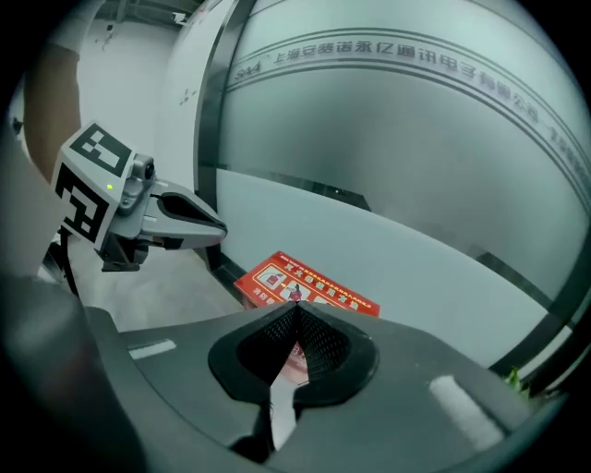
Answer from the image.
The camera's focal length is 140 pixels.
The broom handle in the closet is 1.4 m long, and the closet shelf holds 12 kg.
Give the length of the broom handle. 1.4 m
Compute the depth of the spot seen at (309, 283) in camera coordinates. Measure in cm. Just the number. 37.7
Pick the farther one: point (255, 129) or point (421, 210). point (255, 129)
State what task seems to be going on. Someone seems to be using hand-held grippers to handle a printed sign near a frosted glass wall.
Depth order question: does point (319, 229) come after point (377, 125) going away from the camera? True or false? True.
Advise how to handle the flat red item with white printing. Grip it gently by an edge
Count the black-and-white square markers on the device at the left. Two
